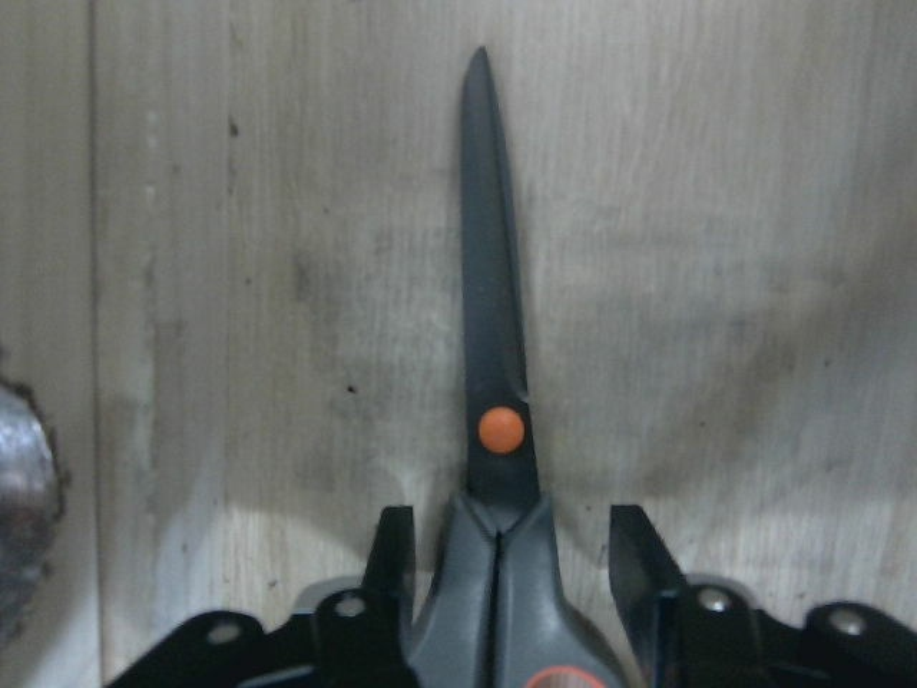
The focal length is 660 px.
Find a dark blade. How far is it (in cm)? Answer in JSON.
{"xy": [502, 479], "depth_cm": 13.5}
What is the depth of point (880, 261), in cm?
14.2
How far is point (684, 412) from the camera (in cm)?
14.4
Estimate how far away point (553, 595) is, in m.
0.129
